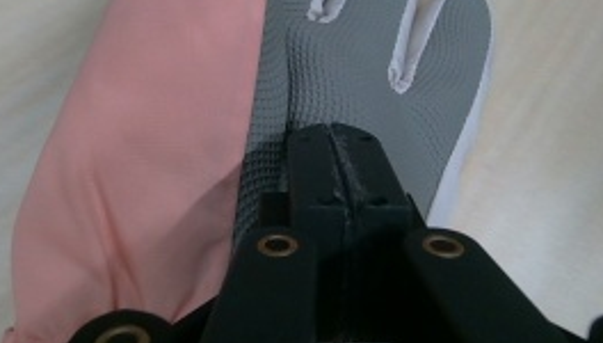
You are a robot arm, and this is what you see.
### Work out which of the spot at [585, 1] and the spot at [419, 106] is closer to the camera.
spot at [419, 106]

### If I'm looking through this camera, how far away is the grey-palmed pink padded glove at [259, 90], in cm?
11.4

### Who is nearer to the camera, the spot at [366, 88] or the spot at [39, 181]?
spot at [39, 181]

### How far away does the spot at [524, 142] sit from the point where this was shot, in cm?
16.9

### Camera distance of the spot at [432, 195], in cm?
12.1

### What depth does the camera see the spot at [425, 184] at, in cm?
12.1

